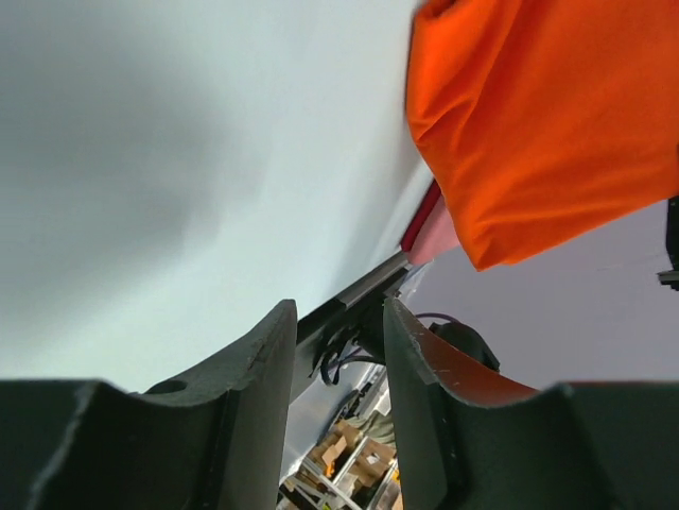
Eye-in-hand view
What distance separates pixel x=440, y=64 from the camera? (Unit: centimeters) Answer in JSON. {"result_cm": 21.9}
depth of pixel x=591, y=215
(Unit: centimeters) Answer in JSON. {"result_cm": 26.6}
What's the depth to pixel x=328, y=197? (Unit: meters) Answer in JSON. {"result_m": 0.233}
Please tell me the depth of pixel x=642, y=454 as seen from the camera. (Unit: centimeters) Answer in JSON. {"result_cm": 3.1}
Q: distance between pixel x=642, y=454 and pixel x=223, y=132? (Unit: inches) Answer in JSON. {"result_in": 5.2}
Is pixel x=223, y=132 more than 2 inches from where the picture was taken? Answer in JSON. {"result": true}
